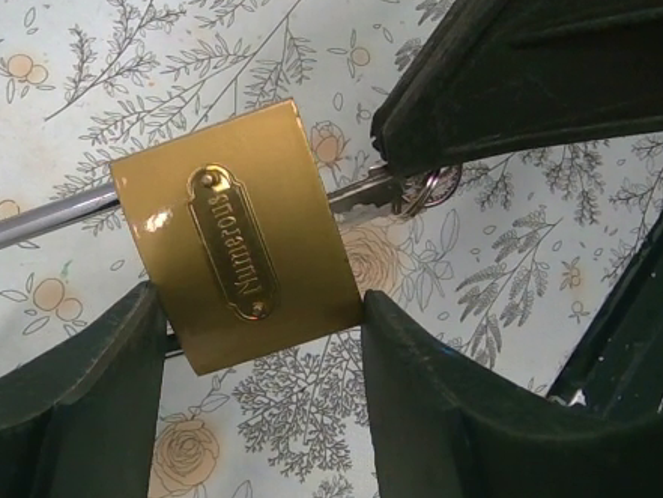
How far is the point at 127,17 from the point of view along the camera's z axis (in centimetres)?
24.3

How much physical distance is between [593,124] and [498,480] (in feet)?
0.307

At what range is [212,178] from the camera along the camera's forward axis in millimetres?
129

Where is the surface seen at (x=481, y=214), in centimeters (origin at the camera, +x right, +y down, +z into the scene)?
(7.0, -1.6, 28.6)

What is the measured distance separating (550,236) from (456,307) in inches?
2.46

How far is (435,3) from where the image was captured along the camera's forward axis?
11.50 inches

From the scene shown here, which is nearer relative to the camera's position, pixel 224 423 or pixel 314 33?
pixel 224 423

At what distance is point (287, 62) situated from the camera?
264 millimetres

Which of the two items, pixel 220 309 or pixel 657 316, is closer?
pixel 220 309

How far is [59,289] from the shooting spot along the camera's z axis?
222mm

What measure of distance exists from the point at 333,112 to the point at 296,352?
0.355 feet

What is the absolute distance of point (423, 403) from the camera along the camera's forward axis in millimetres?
92

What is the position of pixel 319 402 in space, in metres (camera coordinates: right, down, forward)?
(-0.005, 0.064, 0.251)

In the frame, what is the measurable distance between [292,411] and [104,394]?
0.164m

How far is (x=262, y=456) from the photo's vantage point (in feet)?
0.789

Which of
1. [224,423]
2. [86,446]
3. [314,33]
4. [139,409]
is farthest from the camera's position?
[314,33]

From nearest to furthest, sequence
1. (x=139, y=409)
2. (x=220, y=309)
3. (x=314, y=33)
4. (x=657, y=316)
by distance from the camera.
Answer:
1. (x=139, y=409)
2. (x=220, y=309)
3. (x=314, y=33)
4. (x=657, y=316)

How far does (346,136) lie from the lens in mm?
269

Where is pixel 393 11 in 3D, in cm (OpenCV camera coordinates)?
(2.9, -11.4, 28.4)

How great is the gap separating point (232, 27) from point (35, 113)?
9.3 centimetres

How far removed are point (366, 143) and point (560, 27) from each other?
15.1cm

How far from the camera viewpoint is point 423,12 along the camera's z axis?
11.39 inches

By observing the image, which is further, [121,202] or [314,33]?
[314,33]
